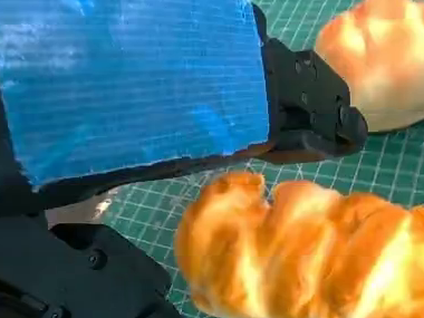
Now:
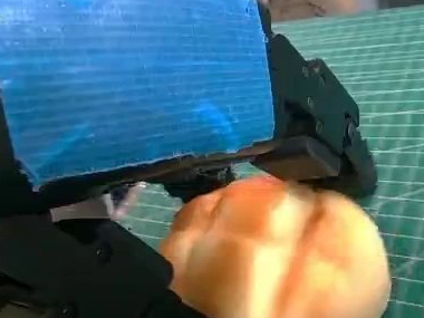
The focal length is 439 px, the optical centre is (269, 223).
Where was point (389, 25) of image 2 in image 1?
out of view
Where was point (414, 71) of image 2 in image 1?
out of view
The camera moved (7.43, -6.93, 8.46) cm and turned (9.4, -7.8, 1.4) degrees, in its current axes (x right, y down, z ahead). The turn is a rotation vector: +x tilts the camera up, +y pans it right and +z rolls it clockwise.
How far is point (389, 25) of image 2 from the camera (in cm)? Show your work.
Match in image 1: out of view, so can't triangulate
Depth by eye ≈ 28.7 cm
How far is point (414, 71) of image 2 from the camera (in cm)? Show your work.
Match in image 1: out of view, so can't triangulate
Depth by eye ≈ 24.3 cm
